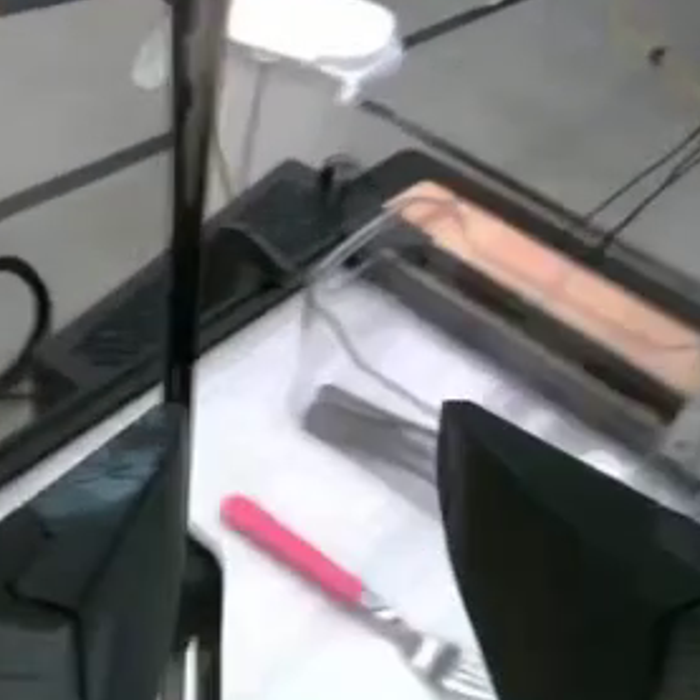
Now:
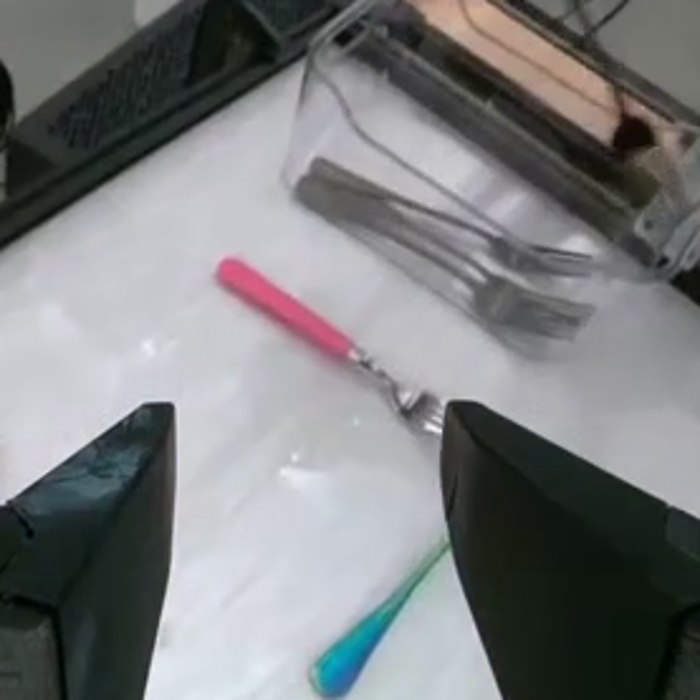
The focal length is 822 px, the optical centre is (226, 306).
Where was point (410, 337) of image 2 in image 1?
[430, 578]
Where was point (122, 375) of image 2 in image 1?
hidden
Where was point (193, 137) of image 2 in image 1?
[201, 367]
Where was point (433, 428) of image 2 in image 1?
[459, 687]
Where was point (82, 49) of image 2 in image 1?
[120, 262]
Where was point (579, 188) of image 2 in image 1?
[606, 407]
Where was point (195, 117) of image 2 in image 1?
[204, 347]
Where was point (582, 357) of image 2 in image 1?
hidden
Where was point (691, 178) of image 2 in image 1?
out of view
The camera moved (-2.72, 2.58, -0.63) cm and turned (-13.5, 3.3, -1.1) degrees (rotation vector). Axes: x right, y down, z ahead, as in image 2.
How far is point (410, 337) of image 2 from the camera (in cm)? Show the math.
In image 1: (430, 578)
Lens distortion: small
Corrected for the turn = (430, 578) rotated by (13.5, -3.3, 1.1) degrees = (369, 376)
Parallax in x = 369 - 410 = -41 px
Pixels from centre = 369 - 226 = 143 px
Depth = (focal length · move right - pixels from centre · move ahead) / parallax = (822 · (-2.72) - 143 · (-0.63)) / (-41) = (-2235.84 - (-90.09)) / (-41) = -2145.75 / (-41) = 52.3 cm
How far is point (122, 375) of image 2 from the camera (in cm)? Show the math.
In image 1: hidden, so can't triangulate
Estimated depth ≈ 46.7 cm
